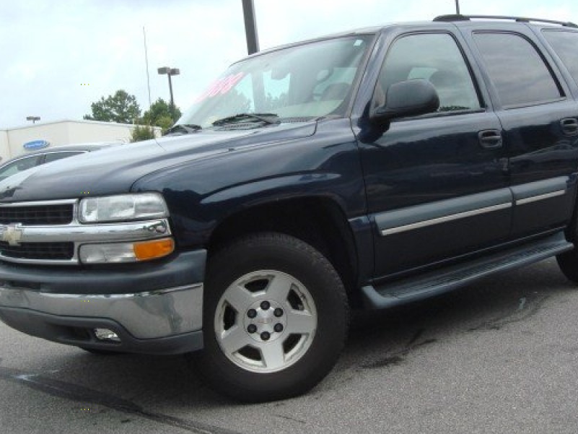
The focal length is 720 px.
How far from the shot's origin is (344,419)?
3.25 m

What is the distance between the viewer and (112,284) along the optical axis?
308 cm

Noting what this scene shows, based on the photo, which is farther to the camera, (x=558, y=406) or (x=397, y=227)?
(x=397, y=227)

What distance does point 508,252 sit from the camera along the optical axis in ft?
15.5

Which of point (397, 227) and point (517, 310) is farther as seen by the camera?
point (517, 310)

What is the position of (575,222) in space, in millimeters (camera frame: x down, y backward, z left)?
(37, -5198, -2095)

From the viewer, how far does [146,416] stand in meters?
3.47

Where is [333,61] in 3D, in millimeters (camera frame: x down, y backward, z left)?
(-929, -4272, -263)

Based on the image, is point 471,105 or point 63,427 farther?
point 471,105

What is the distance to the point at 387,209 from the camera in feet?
12.7

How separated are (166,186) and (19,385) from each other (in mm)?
1771

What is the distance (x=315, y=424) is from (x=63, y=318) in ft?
3.98

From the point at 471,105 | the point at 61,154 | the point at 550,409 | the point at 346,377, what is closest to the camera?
the point at 550,409

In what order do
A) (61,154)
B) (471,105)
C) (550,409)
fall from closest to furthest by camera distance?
1. (550,409)
2. (471,105)
3. (61,154)

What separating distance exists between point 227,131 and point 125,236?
1132mm

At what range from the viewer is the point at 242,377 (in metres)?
3.40

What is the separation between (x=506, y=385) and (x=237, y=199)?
1611mm

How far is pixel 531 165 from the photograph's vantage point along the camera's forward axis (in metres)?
4.72

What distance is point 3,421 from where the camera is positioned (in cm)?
356

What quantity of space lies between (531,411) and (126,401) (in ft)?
6.52

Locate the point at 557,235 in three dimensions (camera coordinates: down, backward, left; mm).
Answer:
(136, -5170, -1951)

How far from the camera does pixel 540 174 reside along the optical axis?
4789 mm

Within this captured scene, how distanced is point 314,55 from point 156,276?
198cm
